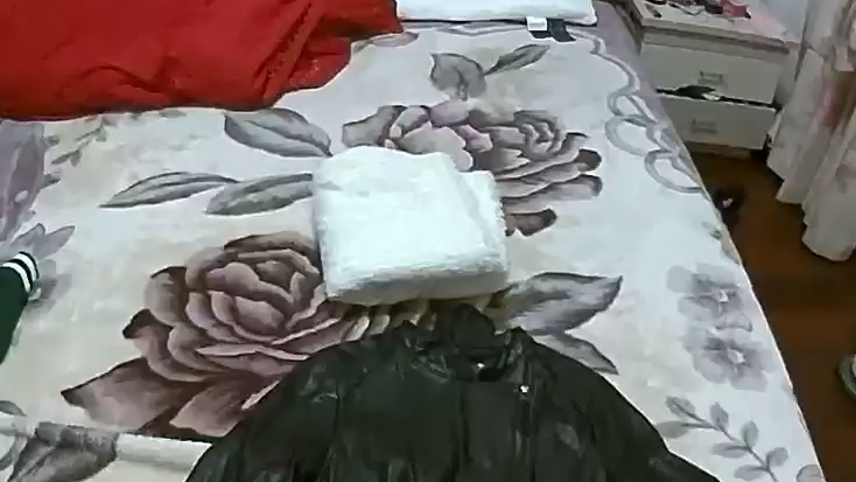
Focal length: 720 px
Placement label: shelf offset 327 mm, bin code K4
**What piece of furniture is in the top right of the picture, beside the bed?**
a white nightstand with drawers

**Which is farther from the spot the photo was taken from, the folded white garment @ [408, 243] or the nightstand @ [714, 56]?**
The nightstand.

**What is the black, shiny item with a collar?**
a black jacket

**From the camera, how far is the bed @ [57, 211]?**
Around 116.0 cm.

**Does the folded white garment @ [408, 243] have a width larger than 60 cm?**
No.

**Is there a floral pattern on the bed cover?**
Yes, the bed cover has large flowers and leaves on it.

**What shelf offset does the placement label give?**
The label gives a shelf offset of 327 mm.

